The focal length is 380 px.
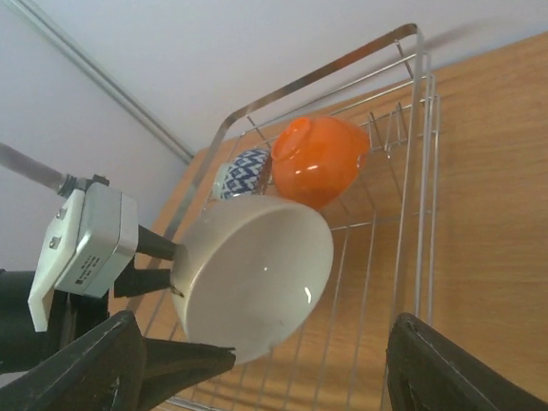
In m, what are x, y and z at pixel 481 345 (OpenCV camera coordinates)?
(0.149, 0.101, 0.272)

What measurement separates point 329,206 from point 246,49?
305mm

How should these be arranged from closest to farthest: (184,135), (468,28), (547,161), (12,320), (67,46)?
1. (12,320)
2. (547,161)
3. (468,28)
4. (67,46)
5. (184,135)

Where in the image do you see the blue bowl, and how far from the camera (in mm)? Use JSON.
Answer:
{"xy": [244, 173], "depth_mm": 425}

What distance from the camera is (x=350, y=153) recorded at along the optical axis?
1.158ft

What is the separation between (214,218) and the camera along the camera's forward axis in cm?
23.4

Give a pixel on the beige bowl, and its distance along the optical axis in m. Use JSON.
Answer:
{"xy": [258, 274], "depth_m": 0.259}

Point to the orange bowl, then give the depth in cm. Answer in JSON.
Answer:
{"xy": [319, 160], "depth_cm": 35.6}

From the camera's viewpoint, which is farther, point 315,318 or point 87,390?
point 315,318

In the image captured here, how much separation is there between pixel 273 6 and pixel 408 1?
0.179 m

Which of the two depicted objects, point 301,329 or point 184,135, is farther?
point 184,135

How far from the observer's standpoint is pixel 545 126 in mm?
347

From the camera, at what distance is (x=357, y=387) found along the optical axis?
311mm

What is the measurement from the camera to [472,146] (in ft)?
1.267

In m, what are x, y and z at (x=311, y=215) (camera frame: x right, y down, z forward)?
(0.025, 0.007, 0.248)

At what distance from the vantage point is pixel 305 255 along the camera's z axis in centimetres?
27.3

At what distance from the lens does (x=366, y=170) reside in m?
0.469

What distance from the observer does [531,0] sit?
1.316 feet

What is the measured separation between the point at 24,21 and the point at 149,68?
26.1cm

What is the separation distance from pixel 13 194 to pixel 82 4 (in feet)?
1.208
